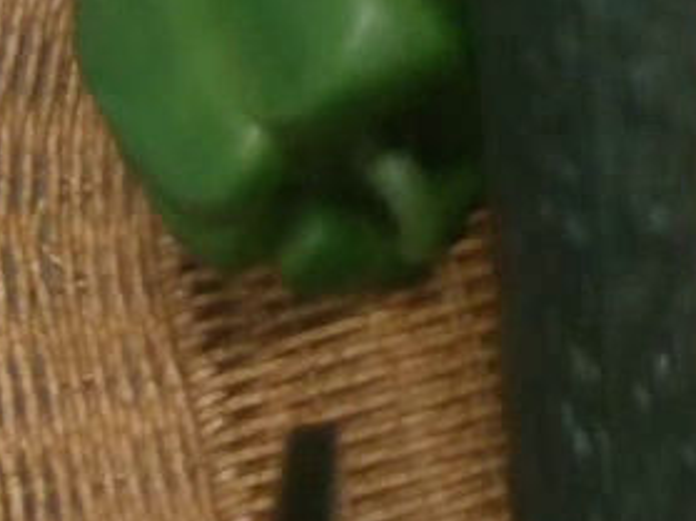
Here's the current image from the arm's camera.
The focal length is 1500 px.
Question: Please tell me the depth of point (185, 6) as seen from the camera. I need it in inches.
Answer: About 10.1 inches.

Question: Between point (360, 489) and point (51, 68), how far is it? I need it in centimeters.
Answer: About 10.8 centimeters.

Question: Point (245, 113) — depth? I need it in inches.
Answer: About 9.8 inches.

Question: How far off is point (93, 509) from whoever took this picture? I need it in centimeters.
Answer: About 29.2 centimeters.

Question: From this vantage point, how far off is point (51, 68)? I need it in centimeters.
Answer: About 31.2 centimeters.

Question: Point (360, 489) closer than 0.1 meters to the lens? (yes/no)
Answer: No.

